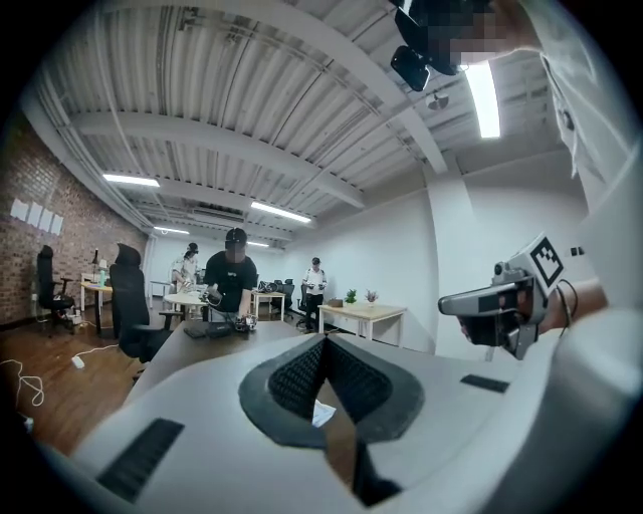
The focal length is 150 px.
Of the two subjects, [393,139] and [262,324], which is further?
[393,139]

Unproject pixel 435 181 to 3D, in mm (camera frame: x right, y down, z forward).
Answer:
(1603, -1095, 1741)

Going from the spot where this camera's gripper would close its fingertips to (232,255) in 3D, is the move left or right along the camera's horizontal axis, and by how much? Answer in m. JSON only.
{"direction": "left", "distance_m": 0.695}

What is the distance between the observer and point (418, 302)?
2038mm

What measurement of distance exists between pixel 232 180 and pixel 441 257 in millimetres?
3808

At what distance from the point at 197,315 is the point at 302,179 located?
169.67 inches

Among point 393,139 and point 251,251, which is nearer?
point 393,139

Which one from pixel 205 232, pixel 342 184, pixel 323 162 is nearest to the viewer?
pixel 323 162

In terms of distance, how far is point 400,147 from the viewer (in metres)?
1.758

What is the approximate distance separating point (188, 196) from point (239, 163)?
1430 mm

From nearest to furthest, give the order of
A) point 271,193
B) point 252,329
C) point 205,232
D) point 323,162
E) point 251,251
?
point 252,329
point 323,162
point 271,193
point 205,232
point 251,251

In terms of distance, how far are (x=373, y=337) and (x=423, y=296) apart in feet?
3.916

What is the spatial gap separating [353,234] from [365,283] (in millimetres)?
1090

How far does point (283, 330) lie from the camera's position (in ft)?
3.340

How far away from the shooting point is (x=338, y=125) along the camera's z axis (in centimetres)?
157.2

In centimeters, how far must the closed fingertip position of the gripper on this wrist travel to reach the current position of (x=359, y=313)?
190.3

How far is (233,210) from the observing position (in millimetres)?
3829

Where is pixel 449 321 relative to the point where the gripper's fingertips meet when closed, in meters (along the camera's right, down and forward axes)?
(1.551, 0.740, 1.360)

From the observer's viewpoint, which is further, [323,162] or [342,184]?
[342,184]

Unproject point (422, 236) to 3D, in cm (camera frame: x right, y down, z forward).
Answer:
(153.1, -32.9, 209.0)

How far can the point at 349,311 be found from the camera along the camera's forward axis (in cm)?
196.8

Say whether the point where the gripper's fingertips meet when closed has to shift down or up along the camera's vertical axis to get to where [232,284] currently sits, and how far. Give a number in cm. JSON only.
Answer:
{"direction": "down", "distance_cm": 17.8}

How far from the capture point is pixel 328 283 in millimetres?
3736

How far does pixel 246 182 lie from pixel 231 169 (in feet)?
1.452

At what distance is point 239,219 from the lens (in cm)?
389.7

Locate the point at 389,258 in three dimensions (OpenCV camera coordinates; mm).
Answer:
(1153, 15, 2524)

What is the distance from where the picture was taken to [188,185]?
239.7 cm
